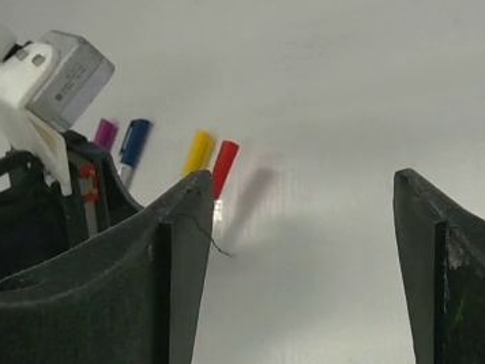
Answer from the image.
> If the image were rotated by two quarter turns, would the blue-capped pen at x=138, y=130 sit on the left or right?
right
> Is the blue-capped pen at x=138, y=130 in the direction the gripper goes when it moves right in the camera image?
no
